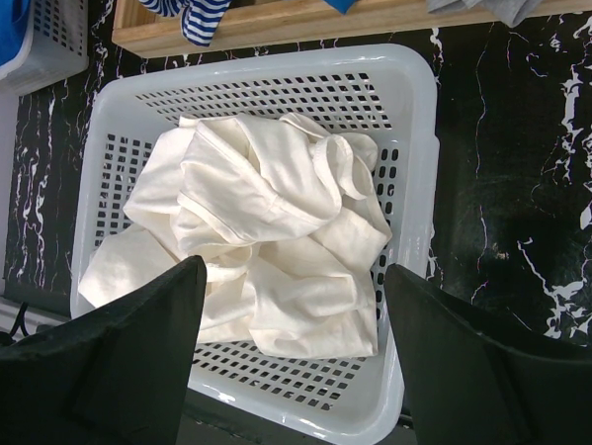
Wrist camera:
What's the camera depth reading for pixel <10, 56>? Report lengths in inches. The depth at pixel <10, 56> is 20.5 inches.
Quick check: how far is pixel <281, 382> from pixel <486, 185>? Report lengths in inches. The distance from pixel <281, 382> to pixel <486, 185> is 8.9 inches.
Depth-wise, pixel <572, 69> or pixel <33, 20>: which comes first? Of the two, pixel <572, 69> and pixel <33, 20>, the one nearest the camera is pixel <572, 69>.
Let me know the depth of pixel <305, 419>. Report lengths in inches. The distance from the camera to pixel <305, 419> is 10.3 inches.
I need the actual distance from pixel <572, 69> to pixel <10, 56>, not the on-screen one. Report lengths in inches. The Euclidean distance from pixel <572, 69> to pixel <10, 56> measures 25.6 inches.
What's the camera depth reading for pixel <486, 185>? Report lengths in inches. The camera is separated from pixel <486, 185> by 12.3 inches.
